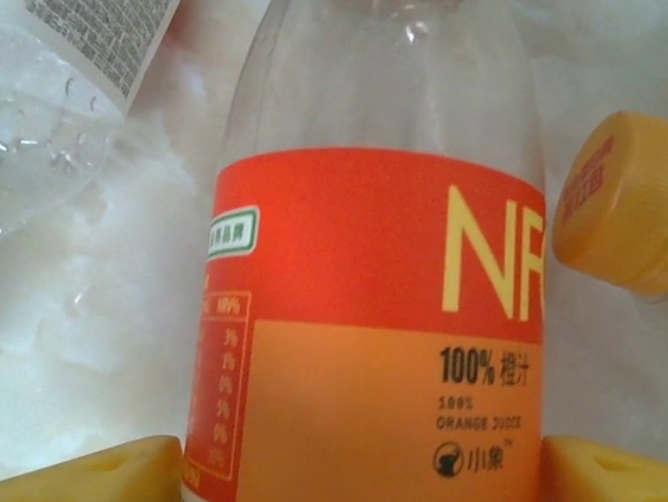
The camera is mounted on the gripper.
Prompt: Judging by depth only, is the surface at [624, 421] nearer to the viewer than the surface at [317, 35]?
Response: no

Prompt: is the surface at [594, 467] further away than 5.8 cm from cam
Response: yes

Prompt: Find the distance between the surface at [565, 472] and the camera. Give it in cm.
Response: about 8.0 cm

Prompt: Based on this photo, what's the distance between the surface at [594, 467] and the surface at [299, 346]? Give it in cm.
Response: about 4.5 cm

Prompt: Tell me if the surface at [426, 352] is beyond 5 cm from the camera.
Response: yes

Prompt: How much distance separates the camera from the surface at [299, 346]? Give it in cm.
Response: about 7.1 cm

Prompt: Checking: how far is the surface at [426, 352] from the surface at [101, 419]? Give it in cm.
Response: about 8.8 cm

